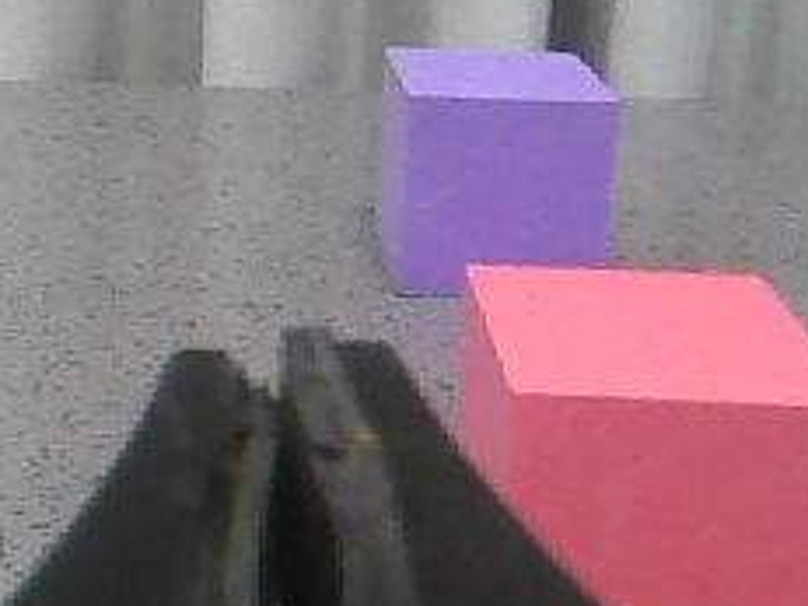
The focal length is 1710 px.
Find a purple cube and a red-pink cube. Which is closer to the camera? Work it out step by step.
Purple cube: pixel (498, 138), depth ≈ 47.3 cm
Red-pink cube: pixel (662, 418), depth ≈ 28.4 cm
Comparison: 28.4 < 47.3
Closer: red-pink cube
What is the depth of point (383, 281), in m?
0.495
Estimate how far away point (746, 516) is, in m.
0.288
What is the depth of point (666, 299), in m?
0.326
